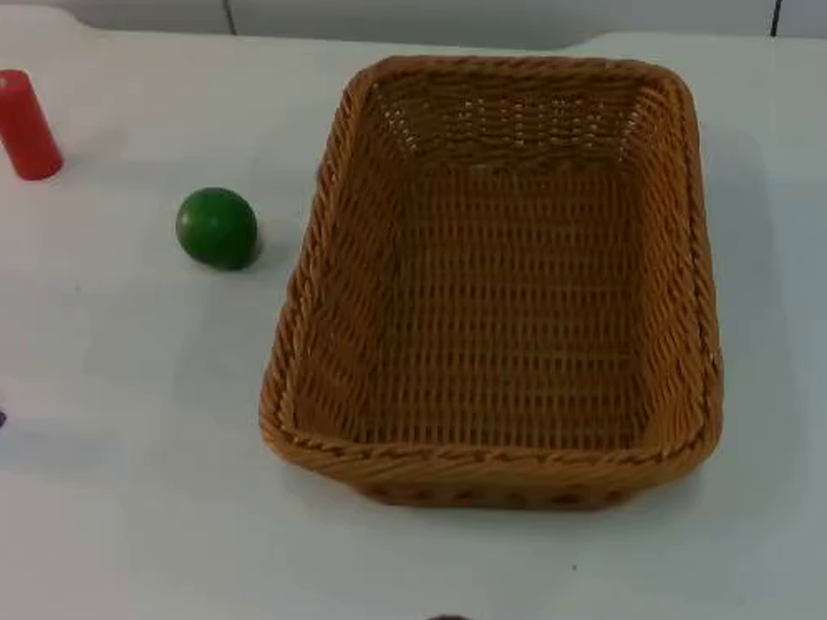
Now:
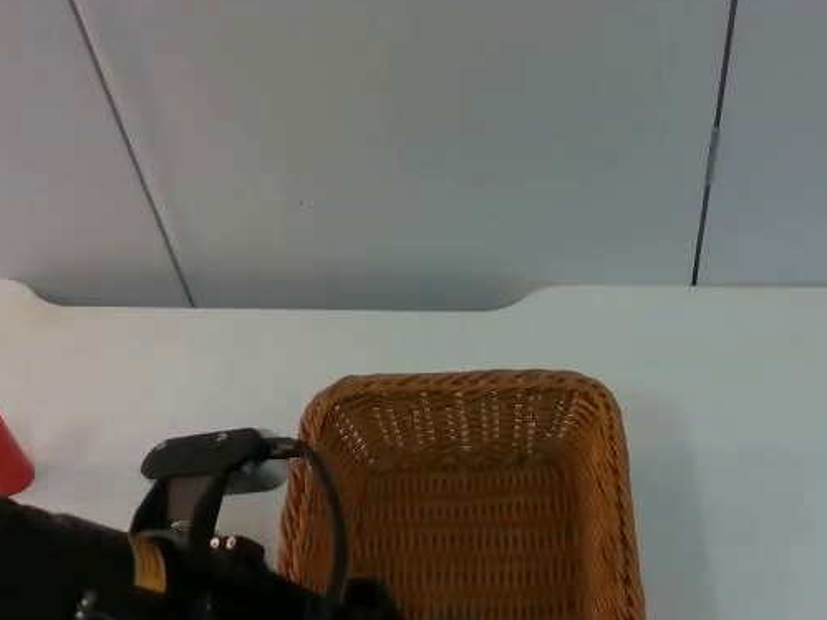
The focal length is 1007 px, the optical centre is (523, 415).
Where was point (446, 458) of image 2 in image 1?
[497, 161]
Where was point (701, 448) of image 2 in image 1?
[774, 171]
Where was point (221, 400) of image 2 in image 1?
[260, 112]
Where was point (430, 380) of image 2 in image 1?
[484, 62]
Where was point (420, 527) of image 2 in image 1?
[465, 222]
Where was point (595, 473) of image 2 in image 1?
[661, 160]
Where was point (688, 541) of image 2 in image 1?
[756, 248]
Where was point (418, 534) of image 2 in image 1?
[463, 227]
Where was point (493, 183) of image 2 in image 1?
out of view
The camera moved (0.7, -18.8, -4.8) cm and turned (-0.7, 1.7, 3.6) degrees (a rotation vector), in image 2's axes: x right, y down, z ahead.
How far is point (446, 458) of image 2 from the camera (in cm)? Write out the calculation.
Match in image 1: (497, 161)
Lens distortion: small
Without the rotation = (497, 161) rotated by (0.7, -1.7, -3.6) degrees = (451, 151)
Disparity in y = 151 - 458 = -307 px
Pixels from centre = 151 - 415 = -264 px
Depth = (focal length * move down - pixels from centre * move ahead) / disparity = (1007 * (-18.8) - (-264) * (-4.8)) / (-307) = (-18931.6 - 1267.2) / (-307) = -20198.8 / (-307) = 65.8 cm
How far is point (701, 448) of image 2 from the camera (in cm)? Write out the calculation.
Match in image 1: (774, 171)
Lens distortion: small
Without the rotation = (774, 171) rotated by (0.7, -1.7, -3.6) degrees = (727, 145)
Disparity in y = 145 - 448 = -303 px
Pixels from centre = 145 - 415 = -270 px
Depth = (focal length * move down - pixels from centre * move ahead) / disparity = (1007 * (-18.8) - (-270) * (-4.8)) / (-303) = (-18931.6 - 1296) / (-303) = -20227.6 / (-303) = 66.8 cm
